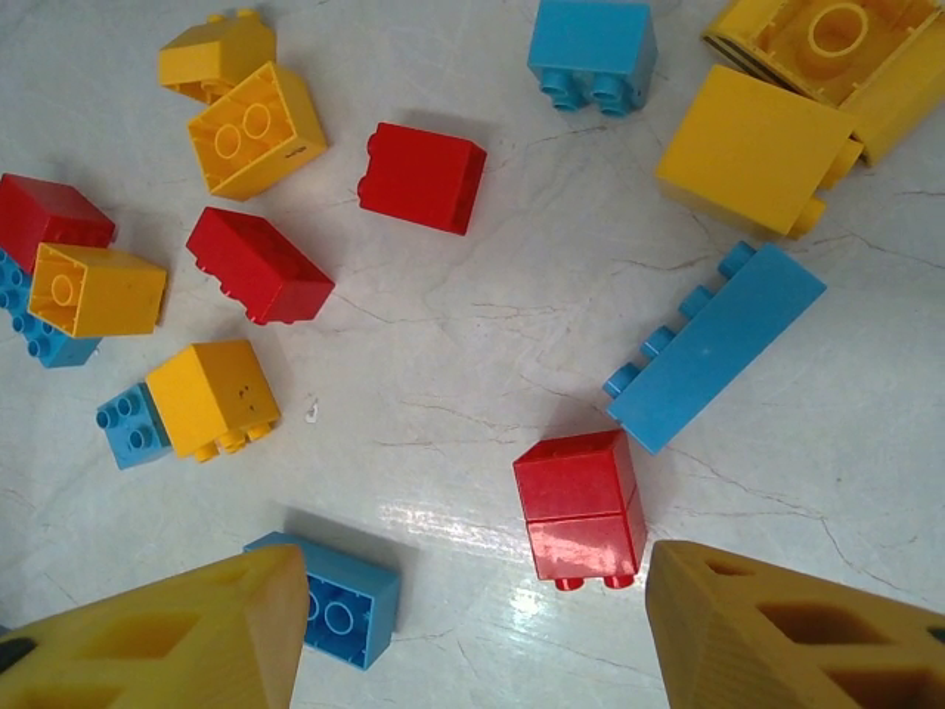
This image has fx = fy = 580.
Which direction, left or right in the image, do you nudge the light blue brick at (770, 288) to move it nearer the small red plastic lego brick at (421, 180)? Left
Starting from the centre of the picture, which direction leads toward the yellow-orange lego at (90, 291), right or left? Left
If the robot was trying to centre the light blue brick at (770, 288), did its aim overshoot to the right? No
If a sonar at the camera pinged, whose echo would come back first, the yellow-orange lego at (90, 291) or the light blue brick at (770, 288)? The light blue brick
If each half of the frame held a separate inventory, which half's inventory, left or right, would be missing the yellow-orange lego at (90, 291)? Right
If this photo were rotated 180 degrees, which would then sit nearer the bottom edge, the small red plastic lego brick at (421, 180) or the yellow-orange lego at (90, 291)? The small red plastic lego brick
